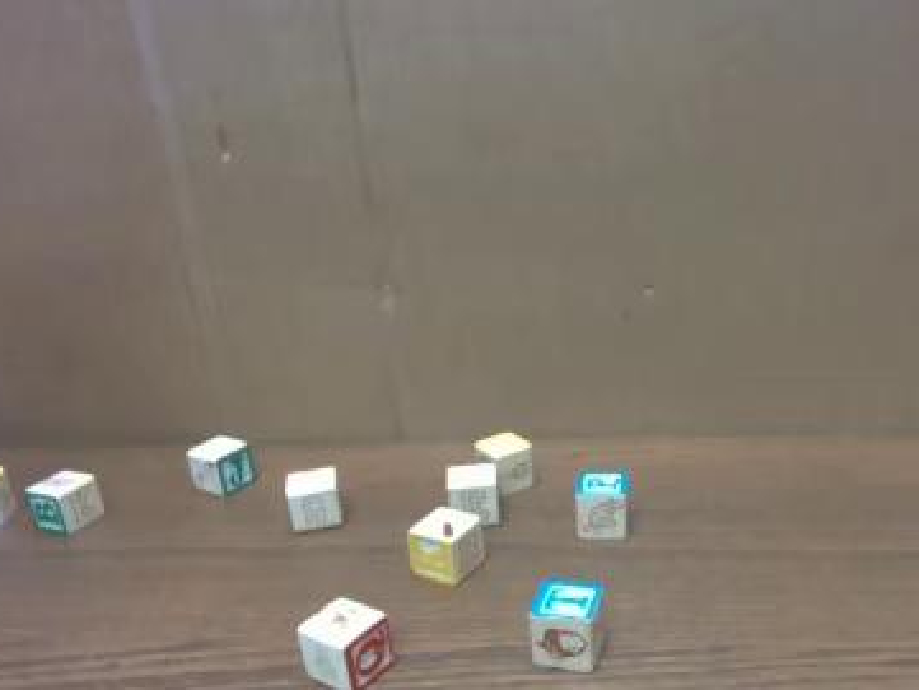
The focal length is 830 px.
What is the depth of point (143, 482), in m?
0.607
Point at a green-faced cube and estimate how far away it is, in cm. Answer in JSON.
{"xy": [220, 459], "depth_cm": 56.8}
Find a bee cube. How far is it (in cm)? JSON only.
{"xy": [563, 614], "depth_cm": 38.4}
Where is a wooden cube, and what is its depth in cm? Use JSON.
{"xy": [344, 637], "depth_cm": 37.7}
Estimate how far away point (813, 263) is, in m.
0.577
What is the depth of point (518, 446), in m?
0.554
